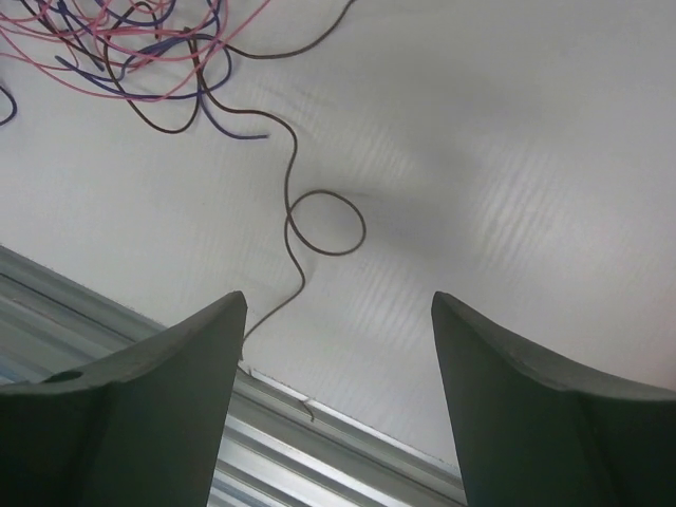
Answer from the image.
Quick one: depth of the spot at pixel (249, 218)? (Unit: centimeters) 25 centimeters.
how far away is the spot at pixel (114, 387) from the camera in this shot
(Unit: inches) 3 inches.
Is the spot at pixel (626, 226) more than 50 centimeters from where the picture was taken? No.
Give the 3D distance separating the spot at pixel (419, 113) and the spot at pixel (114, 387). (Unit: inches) 8 inches.
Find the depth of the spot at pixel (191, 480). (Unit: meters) 0.10 meters.
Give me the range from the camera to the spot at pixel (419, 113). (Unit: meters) 0.22 meters.
